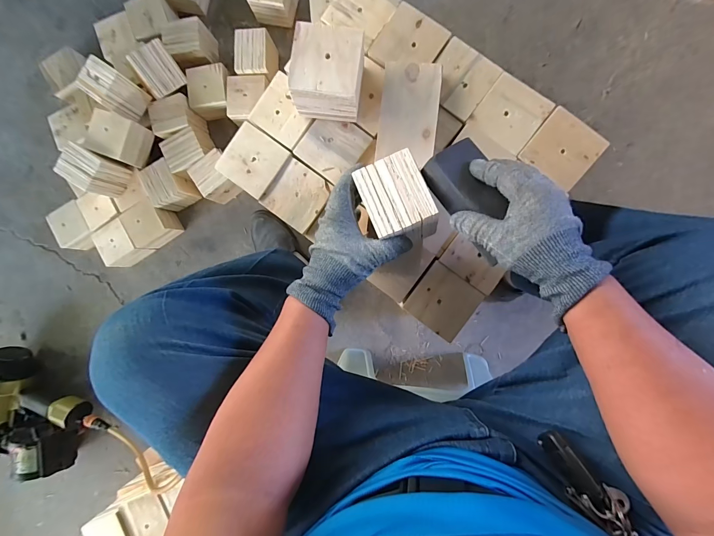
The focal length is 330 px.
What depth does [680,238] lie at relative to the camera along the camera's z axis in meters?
0.343

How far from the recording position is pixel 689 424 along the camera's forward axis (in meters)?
0.250

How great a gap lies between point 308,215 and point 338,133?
0.134m

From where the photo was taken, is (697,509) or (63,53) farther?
(63,53)

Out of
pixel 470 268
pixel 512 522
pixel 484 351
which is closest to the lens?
pixel 512 522

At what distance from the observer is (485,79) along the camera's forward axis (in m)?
0.485

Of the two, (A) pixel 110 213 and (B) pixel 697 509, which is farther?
(A) pixel 110 213

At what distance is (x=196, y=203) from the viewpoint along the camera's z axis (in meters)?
0.874

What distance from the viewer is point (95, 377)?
0.338 metres

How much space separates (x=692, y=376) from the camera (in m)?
0.265

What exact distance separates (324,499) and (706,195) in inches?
37.66

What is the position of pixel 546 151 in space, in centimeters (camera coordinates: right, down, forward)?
(27.6, -17.0, 47.9)

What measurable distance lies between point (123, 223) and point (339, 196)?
701 mm

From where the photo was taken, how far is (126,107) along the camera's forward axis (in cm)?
75.2

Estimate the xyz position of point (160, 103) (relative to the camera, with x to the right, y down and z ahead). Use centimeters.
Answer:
(-47.6, -39.7, 79.5)

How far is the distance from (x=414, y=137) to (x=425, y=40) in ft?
0.493

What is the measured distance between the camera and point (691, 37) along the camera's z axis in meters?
0.719

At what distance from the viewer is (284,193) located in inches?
20.42

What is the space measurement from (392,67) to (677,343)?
1.526 feet

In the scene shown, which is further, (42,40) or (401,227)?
(42,40)

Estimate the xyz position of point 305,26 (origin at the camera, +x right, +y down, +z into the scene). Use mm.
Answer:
(-68, -319, 435)

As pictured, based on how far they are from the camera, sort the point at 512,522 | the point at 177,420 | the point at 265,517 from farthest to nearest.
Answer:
the point at 177,420
the point at 265,517
the point at 512,522

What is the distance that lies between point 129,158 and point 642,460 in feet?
3.273
